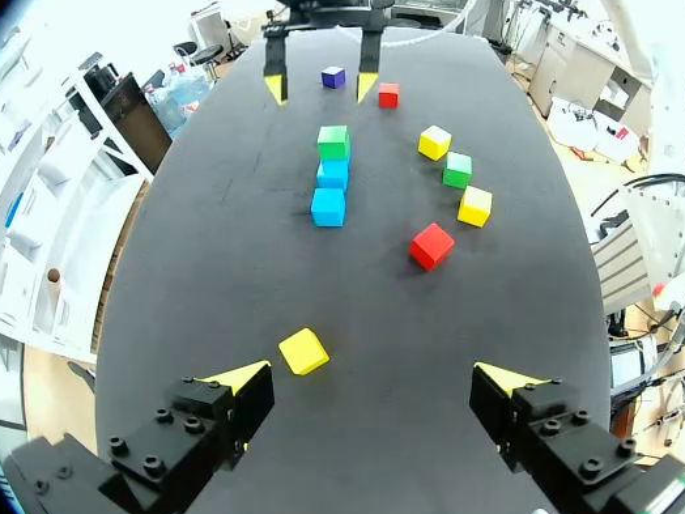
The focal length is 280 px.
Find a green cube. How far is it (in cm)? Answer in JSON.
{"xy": [458, 165], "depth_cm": 29.8}
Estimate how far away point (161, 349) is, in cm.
24.3
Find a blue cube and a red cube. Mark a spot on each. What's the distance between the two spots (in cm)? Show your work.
Blue cube: at (327, 202), depth ≈ 28.0 cm
Red cube: at (432, 246), depth ≈ 25.8 cm
Gap in the image plane ≈ 11.4 cm
Depth gap = 28.0 - 25.8 = 2.2 cm
Total distance = √(gap in the image plane² + depth gap²) = √(11.4² + 2.2²) = 11.6 cm
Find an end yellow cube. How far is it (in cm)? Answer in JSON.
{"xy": [434, 141], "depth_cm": 31.4}
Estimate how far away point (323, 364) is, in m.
0.243
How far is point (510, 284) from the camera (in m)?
0.270
